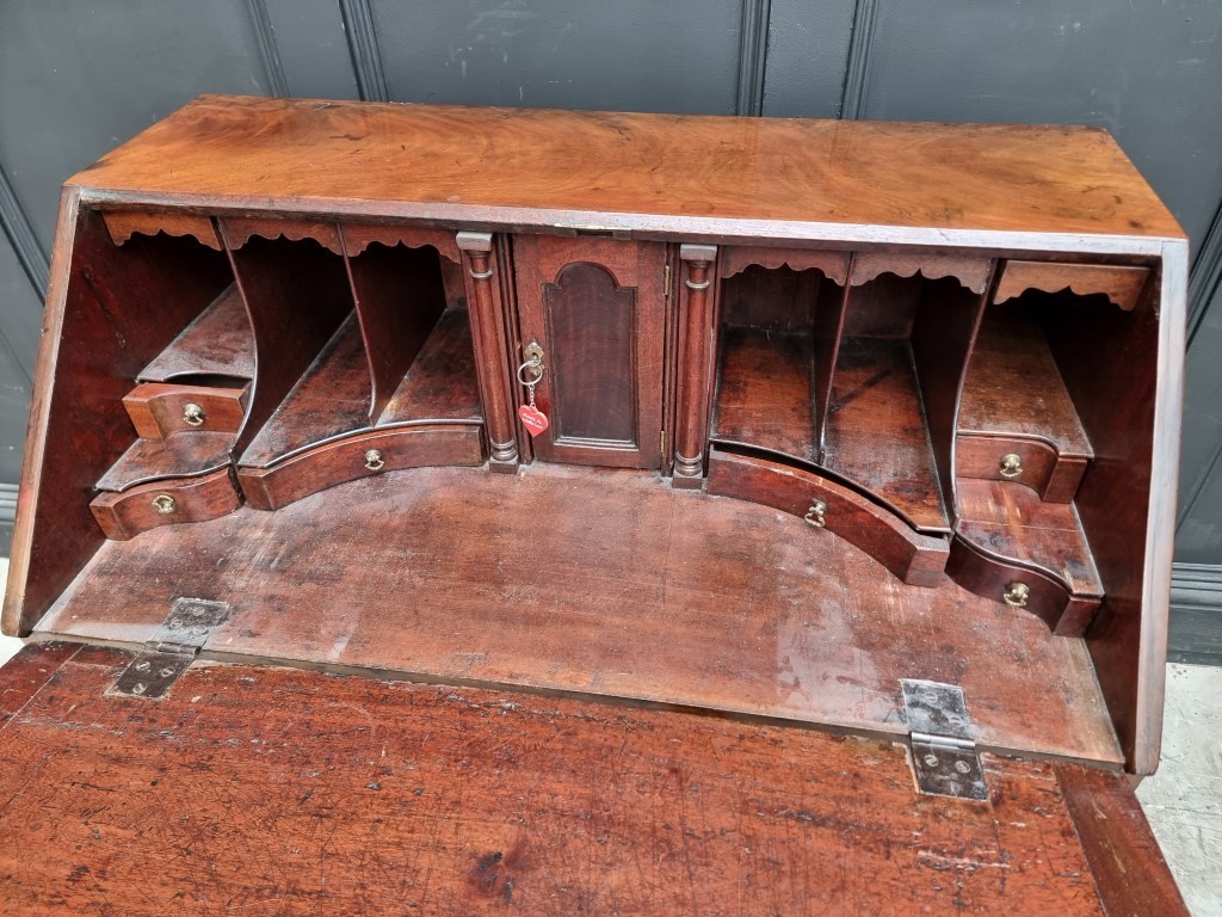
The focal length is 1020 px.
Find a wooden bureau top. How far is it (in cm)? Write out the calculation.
Position in the image: (642, 172)
Opposite edges: (86, 172), (1164, 207)
Apparent size = √((1164 - 86)² + (207 - 172)²) = 1079 px
Actual size ≈ 90.6 cm
Depth = focal length × actual size / apparent size = 1020 × 90.6 / 1079 = 85.6 cm
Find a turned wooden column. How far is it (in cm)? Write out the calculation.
Position in the image: (696, 365)
Opposite edges: (689, 488), (701, 246)
Apparent size = √((701 - 689)² + (488 - 246)²) = 242 px
Actual size ≈ 21.1 cm
Depth = focal length × actual size / apparent size = 1020 × 21.1 / 242 = 88.9 cm
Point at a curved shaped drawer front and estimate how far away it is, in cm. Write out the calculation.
Position in the image: (362, 461)
Opposite edges: (242, 488), (481, 435)
Apparent size = √((481 - 242)² + (488 - 435)²) = 245 px
Actual size ≈ 23.5 cm
Depth = focal length × actual size / apparent size = 1020 × 23.5 / 245 = 97.8 cm
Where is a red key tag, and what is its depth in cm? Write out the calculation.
Position in the image: (530, 382)
Opposite edges: (531, 342), (532, 436)
Apparent size = √((532 - 531)² + (436 - 342)²) = 94 px
Actual size ≈ 8.7 cm
Depth = focal length × actual size / apparent size = 1020 × 8.7 / 94 = 94.4 cm
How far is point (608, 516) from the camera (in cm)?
94.4
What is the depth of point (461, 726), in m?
0.79
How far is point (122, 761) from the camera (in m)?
0.78
